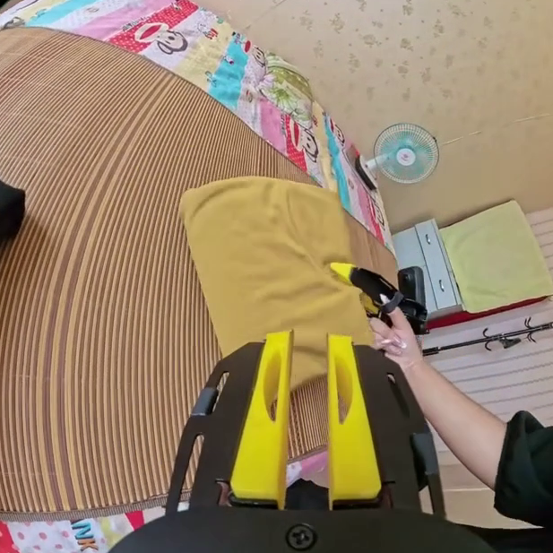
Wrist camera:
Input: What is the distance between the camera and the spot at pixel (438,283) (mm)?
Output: 1832
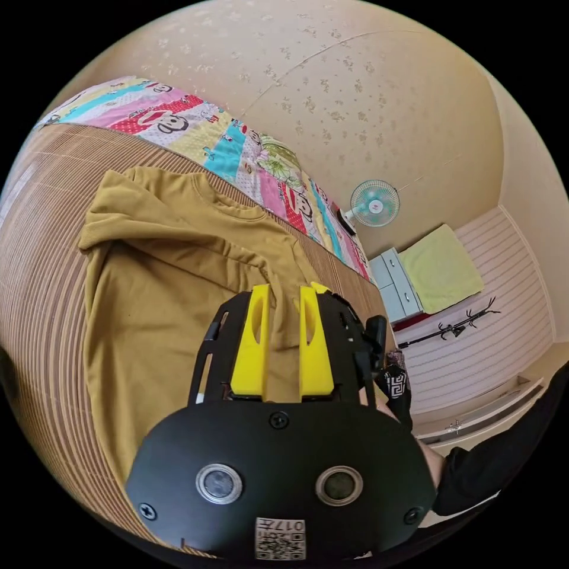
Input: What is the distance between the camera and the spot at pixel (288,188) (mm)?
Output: 676
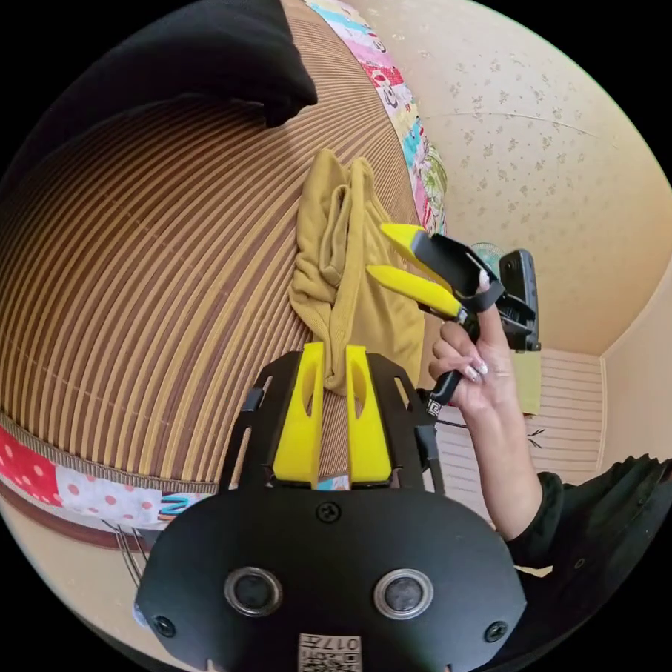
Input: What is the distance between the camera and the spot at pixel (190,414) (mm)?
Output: 108
